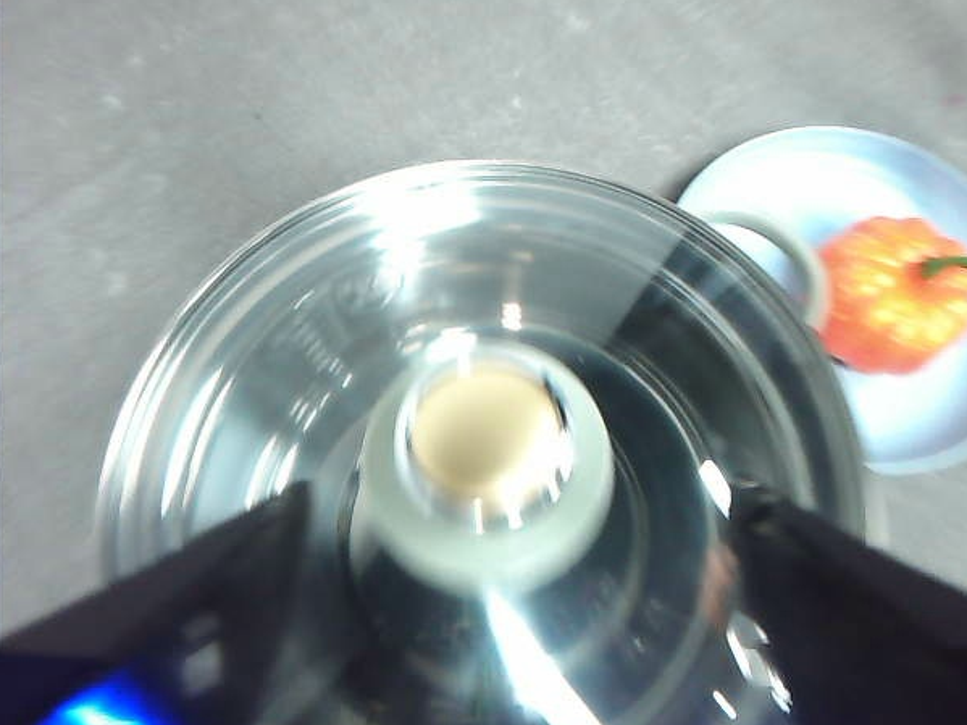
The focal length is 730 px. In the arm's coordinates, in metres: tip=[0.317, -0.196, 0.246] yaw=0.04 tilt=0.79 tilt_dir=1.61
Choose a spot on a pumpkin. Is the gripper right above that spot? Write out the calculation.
Pumpkin: pixel (901, 294)
Where the gripper would land: (520, 558)
Offset right in the picture ≈ 0.181 m
Offset up in the picture ≈ 0.138 m
Picture right, in the arm's axes = (cos(yaw), sin(yaw)) = (cos(0.04), sin(0.04)) = (0.999, 0.040)
Picture up, in the arm's axes = (-sin(yaw), cos(yaw)) = (-0.040, 0.999)
Move = offset right * picture right + offset up * picture up = 0.181 * (0.999, 0.040) + 0.138 * (-0.040, 0.999) = (0.175, 0.145) m
New position = tip + move = (0.317, -0.196) + (0.175, 0.145) = (0.492, -0.051) m
Distance to move = sqrt(0.175^2 + 0.145^2) = 0.227 m
Lined up (within 0.02 m)? 0.227 >= 0.02, so no
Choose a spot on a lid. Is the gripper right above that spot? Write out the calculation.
Lid: pixel (284, 385)
Where the gripper would land: (520, 558)
Offset right in the picture ≈ -0.093 m
Offset up in the picture ≈ 0.080 m
Picture right, in the arm's axes = (cos(yaw), sin(yaw)) = (cos(0.04), sin(0.04)) = (0.999, 0.040)
Picture up, in the arm's axes = (-sin(yaw), cos(yaw)) = (-0.040, 0.999)
Move = offset right * picture right + offset up * picture up = -0.093 * (0.999, 0.040) + 0.080 * (-0.040, 0.999) = (-0.096, 0.076) m
New position = tip + move = (0.317, -0.196) + (-0.096, 0.076) = (0.221, -0.120) m
Distance to move = sqrt((-0.096)^2 + 0.076^2) = 0.122 m
Lined up (within 0.02 m)? 0.122 >= 0.02, so no
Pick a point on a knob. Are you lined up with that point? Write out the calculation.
Knob: pixel (481, 470)
Where the gripper would land: (520, 558)
Offset right in the picture ≈ -0.009 m
Offset up in the picture ≈ 0.018 m
Picture right, in the arm's axes = (cos(yaw), sin(yaw)) = (cos(0.04), sin(0.04)) = (0.999, 0.040)
Picture up, in the arm's axes = (-sin(yaw), cos(yaw)) = (-0.040, 0.999)
Move = offset right * picture right + offset up * picture up = -0.009 * (0.999, 0.040) + 0.018 * (-0.040, 0.999) = (-0.010, 0.018) m
New position = tip + move = (0.317, -0.196) + (-0.010, 0.018) = (0.307, -0.178) m
Distance to move = sqrt((-0.010)^2 + 0.018^2) = 0.021 m
Lined up (within 0.02 m)? 0.021 >= 0.02, so no
